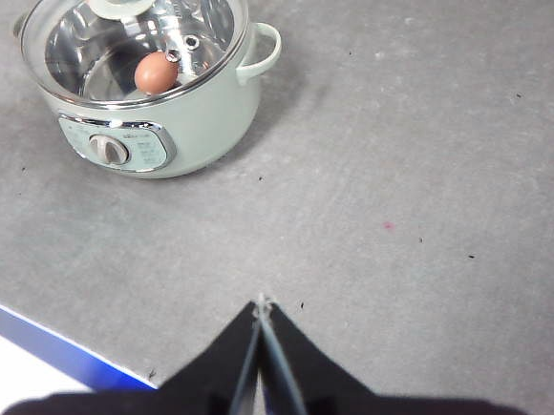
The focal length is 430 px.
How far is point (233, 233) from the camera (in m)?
0.48
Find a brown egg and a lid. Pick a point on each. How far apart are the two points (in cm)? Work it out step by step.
Brown egg: at (155, 72), depth ≈ 48.4 cm
Lid: at (82, 56), depth ≈ 49.5 cm
Difference across the image ≈ 8.8 cm
Depth difference = 49.5 − 48.4 = 1.1 cm
Total distance = √(difference across the image² + depth difference²) = √(8.8² + 1.1²) = 8.9 cm
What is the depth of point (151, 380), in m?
0.41
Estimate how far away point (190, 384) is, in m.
0.08
